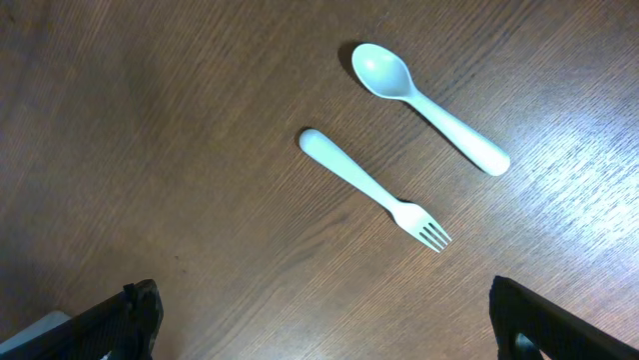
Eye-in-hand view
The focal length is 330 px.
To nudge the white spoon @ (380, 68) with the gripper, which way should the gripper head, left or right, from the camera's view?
right
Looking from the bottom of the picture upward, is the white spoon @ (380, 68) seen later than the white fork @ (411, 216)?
yes
